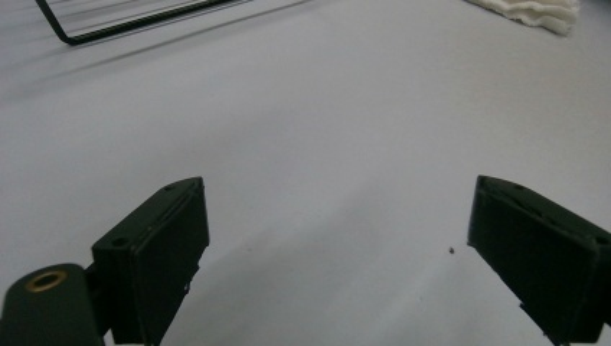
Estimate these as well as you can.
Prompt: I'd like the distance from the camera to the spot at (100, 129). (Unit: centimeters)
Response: I'd say 15.7 cm.

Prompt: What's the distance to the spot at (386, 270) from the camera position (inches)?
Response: 5.2 in from the camera.

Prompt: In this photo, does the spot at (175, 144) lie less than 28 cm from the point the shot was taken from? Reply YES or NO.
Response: YES.

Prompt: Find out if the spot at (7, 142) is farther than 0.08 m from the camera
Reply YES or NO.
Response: YES.

